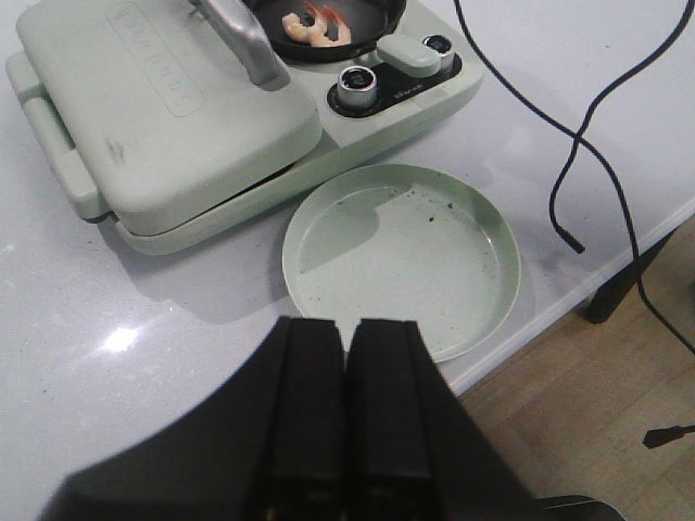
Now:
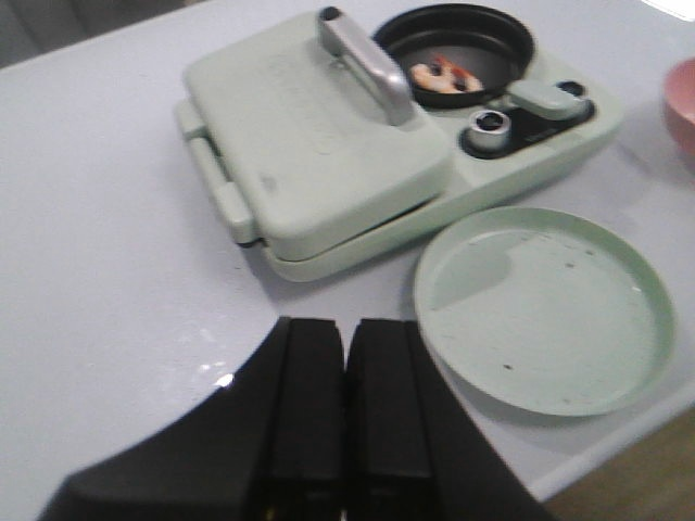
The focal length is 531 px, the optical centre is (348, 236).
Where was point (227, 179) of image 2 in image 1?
[70, 146]
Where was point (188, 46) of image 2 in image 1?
out of view
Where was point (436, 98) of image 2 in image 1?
[305, 51]
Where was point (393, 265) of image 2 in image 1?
[261, 229]
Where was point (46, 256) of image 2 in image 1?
out of view
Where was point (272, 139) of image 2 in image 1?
[117, 99]
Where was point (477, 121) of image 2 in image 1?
[345, 78]
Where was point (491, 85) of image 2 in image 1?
[362, 38]
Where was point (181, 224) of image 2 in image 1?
[24, 193]
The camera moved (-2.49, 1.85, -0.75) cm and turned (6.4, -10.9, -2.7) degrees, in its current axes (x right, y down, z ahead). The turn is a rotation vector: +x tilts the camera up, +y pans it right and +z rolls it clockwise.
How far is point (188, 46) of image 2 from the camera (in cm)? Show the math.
Same point in image 1: out of view, so can't triangulate
Depth ~ 75.2 cm
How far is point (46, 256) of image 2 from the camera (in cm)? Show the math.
Same point in image 1: out of view, so can't triangulate
Depth ~ 51.8 cm
